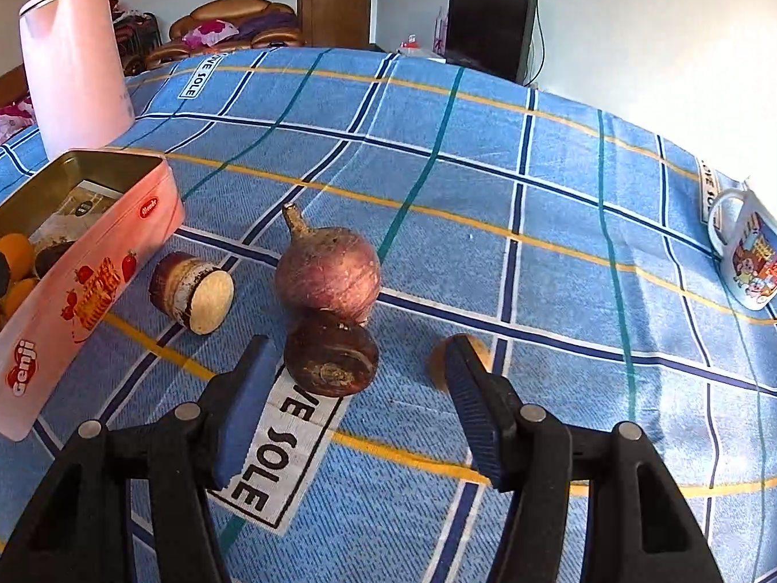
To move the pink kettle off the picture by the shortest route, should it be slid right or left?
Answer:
left
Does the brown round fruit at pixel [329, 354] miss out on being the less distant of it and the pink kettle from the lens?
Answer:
no
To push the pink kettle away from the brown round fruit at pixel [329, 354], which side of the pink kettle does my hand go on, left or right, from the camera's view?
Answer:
right
